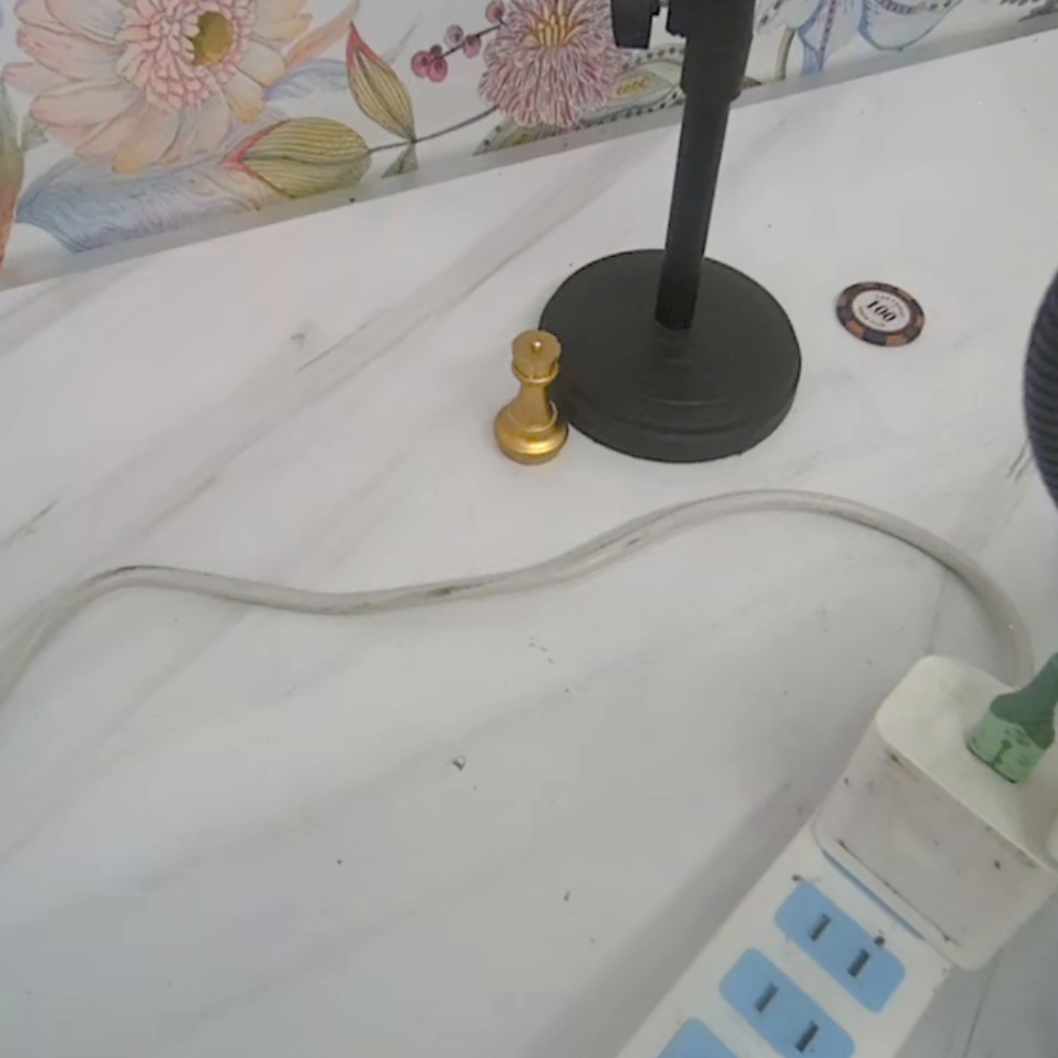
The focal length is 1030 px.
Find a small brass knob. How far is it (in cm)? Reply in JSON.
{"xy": [533, 431], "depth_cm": 39.5}
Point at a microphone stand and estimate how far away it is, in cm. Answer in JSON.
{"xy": [675, 336], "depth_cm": 42.3}
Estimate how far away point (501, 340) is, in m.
0.443
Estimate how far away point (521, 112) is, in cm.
54.6
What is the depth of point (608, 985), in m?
0.290
